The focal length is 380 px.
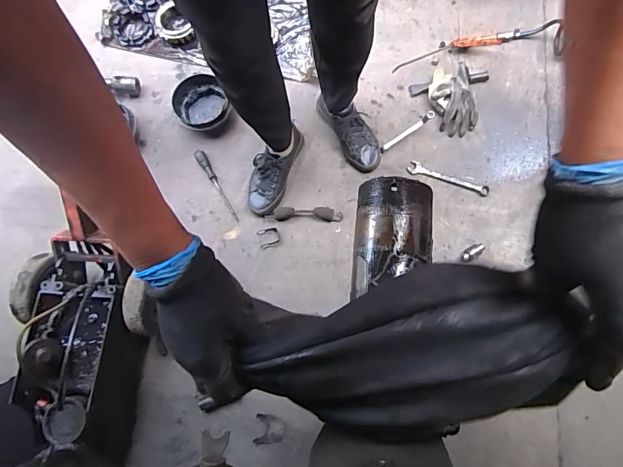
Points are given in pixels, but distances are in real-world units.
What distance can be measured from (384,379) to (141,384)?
837mm

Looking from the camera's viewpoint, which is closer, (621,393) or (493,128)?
(621,393)

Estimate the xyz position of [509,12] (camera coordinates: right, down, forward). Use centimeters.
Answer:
(61.3, -68.0, 114.4)

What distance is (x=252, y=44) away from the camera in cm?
62.4

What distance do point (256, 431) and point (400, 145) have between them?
815 millimetres

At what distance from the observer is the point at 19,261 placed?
109.5cm

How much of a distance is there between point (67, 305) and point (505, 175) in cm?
110.9

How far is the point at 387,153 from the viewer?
3.421 feet

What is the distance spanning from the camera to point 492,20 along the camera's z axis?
1141mm

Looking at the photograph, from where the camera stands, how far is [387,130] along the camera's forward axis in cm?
107.6

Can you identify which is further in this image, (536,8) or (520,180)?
(536,8)

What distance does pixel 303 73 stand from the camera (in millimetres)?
1138

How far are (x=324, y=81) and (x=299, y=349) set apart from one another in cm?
77.9

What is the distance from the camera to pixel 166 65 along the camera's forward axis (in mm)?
1201

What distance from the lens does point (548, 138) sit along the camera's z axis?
3.267ft

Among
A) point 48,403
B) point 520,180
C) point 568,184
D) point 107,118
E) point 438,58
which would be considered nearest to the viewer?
point 568,184

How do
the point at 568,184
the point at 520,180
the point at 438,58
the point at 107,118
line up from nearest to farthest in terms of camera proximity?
the point at 568,184 < the point at 107,118 < the point at 520,180 < the point at 438,58

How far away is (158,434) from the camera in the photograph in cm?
92.7

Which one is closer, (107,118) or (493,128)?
(107,118)

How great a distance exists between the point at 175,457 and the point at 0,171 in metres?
0.918

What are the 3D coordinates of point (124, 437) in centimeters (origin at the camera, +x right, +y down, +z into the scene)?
(-43.6, 47.7, 92.8)

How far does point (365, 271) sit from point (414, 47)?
3.231 feet

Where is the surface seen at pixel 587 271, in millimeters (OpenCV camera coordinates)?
(205, 28, 271)
